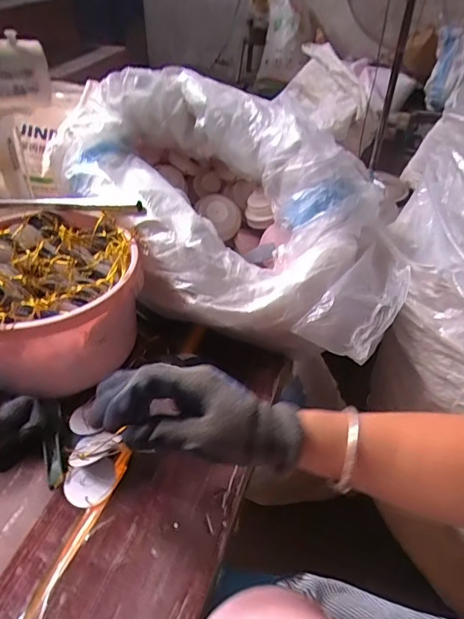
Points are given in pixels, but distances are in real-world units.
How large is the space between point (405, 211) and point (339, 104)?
1.583 meters

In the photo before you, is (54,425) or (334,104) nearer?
(54,425)

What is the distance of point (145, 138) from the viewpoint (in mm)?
716

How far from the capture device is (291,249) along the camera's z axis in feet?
2.008

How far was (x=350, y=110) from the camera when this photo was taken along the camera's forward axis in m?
2.077

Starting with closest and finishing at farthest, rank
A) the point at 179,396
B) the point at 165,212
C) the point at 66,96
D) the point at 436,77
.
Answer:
the point at 179,396, the point at 165,212, the point at 66,96, the point at 436,77

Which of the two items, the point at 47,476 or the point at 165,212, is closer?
the point at 47,476

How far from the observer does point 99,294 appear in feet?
1.632

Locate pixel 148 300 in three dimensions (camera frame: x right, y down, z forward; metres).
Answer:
(-0.110, -0.011, 0.594)

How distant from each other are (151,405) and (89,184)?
1.220 ft

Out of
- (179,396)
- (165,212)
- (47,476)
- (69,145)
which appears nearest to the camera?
(179,396)

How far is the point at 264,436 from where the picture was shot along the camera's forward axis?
0.359m

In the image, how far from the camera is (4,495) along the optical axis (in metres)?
0.442

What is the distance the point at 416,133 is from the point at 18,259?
2302 millimetres

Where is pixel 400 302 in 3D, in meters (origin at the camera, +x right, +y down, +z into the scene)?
(0.204, -0.009, 0.549)

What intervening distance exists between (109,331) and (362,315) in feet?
0.952

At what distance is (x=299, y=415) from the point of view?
0.383m

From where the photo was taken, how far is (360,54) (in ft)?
7.634

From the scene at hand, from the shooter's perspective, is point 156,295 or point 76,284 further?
point 156,295

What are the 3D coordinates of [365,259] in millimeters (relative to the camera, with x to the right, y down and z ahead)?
(177, -67, 596)

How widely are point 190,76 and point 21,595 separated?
688mm

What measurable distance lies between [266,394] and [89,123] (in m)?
0.465

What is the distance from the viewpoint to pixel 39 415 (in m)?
0.478
